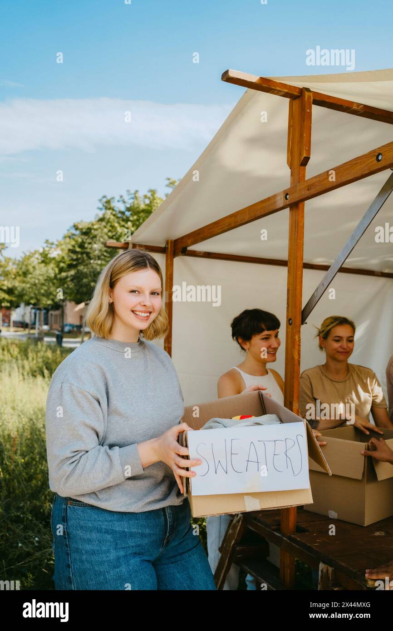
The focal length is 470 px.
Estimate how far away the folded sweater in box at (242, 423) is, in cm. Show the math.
Endpoints: (201, 427), (280, 421)
Actual span ≈ 28.9 cm
Apparent span = √((280 - 201)² + (427 - 421)²) = 79 px
Distance from the camera = focal length · actual span / apparent span = 470 · 28.9 / 79 = 171.9 cm
